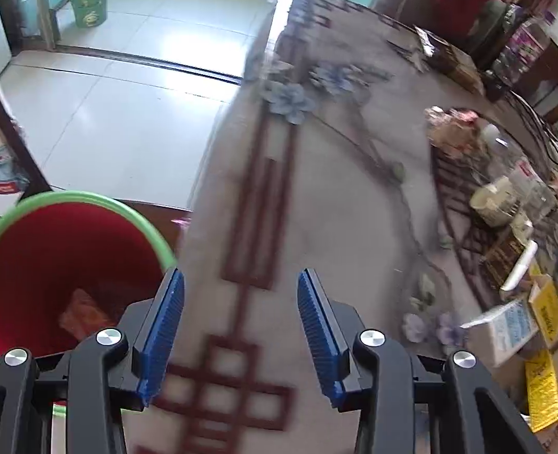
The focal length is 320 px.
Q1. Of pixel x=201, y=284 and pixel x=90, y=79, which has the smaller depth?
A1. Pixel x=201, y=284.

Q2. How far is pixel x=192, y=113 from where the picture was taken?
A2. 1221 mm.

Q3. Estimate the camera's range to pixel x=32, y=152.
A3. 942 mm.

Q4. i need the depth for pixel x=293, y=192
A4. 292 mm.

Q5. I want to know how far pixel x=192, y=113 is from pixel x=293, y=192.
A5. 1087 mm.

